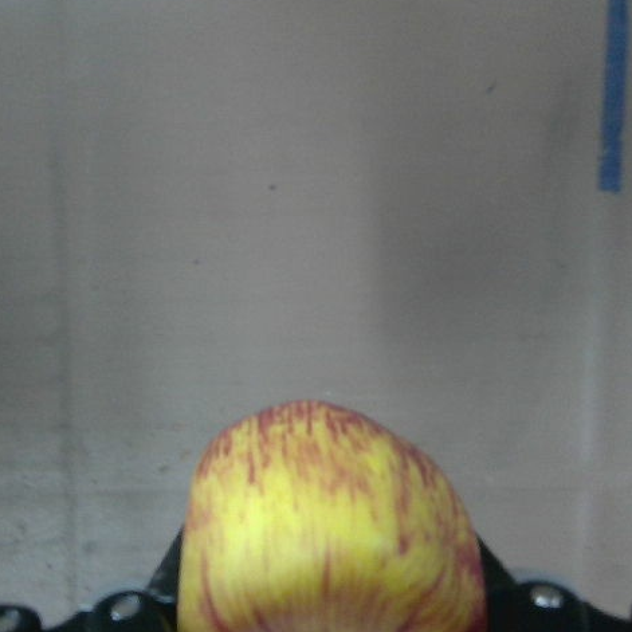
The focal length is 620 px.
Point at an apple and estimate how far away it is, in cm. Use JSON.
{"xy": [326, 526], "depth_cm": 10.1}
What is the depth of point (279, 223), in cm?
28.3
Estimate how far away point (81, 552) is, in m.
0.298
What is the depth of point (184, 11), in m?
0.274
